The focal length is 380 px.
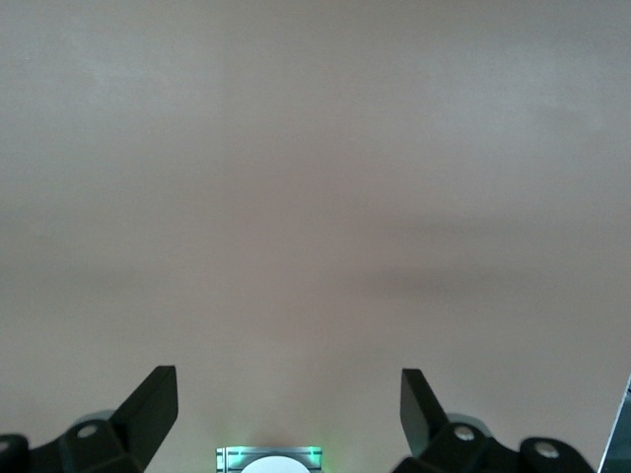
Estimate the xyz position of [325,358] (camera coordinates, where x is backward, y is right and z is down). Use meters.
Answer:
(-0.662, 0.014, 0.209)

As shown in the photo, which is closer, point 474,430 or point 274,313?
point 474,430

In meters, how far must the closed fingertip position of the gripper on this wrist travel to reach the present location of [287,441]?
0.629

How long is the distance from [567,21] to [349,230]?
43.3 centimetres

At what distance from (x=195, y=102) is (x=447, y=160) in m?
0.382

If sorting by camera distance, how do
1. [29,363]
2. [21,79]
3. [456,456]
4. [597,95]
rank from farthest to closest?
[29,363] > [597,95] > [21,79] > [456,456]

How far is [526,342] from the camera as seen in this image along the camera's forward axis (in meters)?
0.680

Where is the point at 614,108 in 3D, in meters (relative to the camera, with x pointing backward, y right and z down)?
(-0.581, 0.456, -0.199)

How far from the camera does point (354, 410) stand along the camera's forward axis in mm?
695

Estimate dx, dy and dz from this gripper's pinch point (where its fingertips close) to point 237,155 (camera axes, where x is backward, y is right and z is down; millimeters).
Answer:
(-398, -108, -182)

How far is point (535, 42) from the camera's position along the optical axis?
547mm

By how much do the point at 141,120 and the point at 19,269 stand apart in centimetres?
30.6

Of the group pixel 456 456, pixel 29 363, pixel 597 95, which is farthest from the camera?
pixel 29 363

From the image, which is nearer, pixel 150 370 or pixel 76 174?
pixel 76 174

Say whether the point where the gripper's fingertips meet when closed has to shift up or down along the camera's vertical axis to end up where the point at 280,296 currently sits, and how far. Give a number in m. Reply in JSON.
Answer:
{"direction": "down", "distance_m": 0.035}

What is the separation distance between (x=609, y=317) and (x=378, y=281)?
0.434 meters

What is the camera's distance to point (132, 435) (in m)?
0.115

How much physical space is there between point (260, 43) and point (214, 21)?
67mm

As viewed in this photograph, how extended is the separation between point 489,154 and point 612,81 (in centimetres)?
20.9

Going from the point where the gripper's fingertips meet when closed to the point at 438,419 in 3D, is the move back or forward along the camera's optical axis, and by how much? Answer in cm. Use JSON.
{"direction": "back", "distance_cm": 5.0}

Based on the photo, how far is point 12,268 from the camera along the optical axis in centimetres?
58.4

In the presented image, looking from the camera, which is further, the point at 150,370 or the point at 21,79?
the point at 150,370

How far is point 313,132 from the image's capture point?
0.560 meters

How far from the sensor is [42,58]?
0.512 meters

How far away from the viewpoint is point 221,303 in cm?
62.2

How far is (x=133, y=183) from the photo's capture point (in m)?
0.563

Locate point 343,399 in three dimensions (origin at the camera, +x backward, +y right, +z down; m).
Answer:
(-0.687, 0.046, 0.292)
